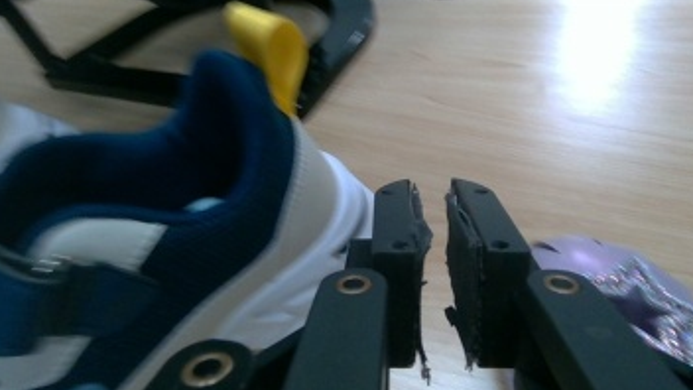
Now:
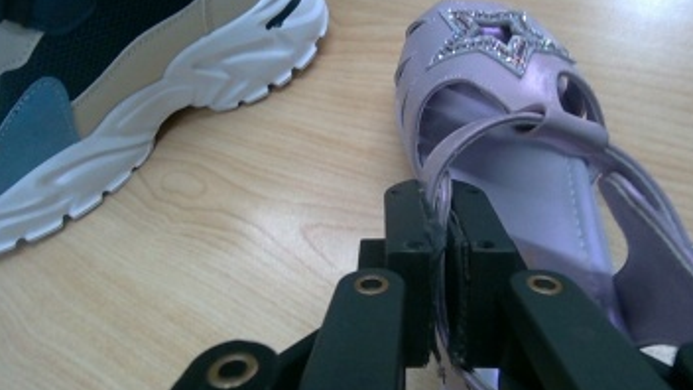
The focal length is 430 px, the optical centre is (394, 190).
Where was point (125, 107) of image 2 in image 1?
hidden
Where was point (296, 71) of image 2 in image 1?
hidden
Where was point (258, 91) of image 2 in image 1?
hidden
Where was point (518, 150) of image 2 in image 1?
out of view
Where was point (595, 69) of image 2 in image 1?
out of view
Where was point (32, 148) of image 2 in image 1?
out of view
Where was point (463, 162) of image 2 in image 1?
out of view
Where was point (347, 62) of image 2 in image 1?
hidden
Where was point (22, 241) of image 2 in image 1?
out of view
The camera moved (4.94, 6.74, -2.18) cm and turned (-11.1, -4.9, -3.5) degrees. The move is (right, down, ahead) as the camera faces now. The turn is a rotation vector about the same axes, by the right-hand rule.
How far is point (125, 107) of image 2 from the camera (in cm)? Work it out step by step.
In image 1: hidden, so can't triangulate
Estimated depth ≈ 18.4 cm
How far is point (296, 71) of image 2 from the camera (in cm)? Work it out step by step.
In image 1: hidden, so can't triangulate
Estimated depth ≈ 22.4 cm
